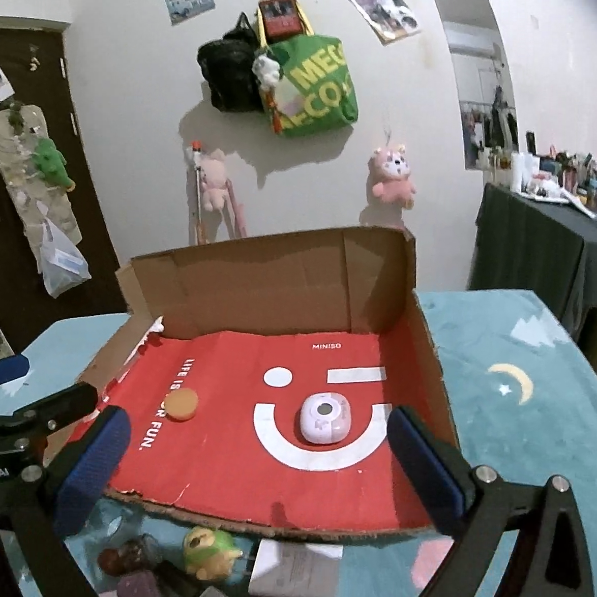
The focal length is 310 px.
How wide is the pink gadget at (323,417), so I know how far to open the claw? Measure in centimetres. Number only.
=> 4.6
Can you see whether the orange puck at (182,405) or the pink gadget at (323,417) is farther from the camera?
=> orange puck
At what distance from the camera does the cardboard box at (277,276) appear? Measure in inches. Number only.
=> 14.5
